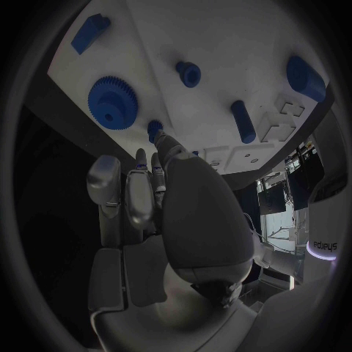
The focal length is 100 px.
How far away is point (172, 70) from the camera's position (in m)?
0.06

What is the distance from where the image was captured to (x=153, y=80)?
8.2 centimetres

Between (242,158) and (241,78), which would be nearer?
(241,78)

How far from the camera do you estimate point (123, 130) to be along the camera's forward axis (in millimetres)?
140

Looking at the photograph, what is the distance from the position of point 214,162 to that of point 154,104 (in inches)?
7.06

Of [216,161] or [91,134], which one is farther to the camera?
[216,161]

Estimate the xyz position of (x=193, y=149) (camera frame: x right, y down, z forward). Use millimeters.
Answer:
(40, -42, 195)

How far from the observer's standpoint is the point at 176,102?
0.09 metres

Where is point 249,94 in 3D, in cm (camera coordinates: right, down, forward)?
(8.2, -7.1, 7.4)

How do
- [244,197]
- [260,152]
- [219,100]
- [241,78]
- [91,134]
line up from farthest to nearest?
[244,197], [260,152], [91,134], [219,100], [241,78]

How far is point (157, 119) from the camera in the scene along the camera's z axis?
0.419 feet

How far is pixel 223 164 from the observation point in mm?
248

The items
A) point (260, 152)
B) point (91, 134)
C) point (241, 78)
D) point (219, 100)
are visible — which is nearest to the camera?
point (241, 78)

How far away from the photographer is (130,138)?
15.7cm

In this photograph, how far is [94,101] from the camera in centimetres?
7.5

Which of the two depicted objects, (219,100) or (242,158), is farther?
(242,158)

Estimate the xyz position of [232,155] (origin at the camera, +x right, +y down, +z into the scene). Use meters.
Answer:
(0.137, -0.036, 0.201)

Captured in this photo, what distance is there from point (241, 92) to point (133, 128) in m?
0.15

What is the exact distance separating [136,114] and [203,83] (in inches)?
3.41

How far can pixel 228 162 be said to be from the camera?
0.771 ft

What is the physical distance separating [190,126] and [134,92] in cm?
7.9

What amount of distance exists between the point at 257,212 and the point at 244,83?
158.5cm

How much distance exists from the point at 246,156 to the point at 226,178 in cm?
19.3
